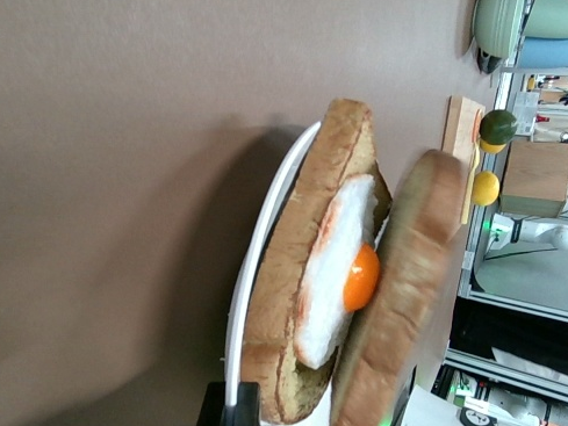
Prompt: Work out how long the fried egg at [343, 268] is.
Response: 8.9 centimetres

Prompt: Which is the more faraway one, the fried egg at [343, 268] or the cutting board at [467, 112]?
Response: the cutting board

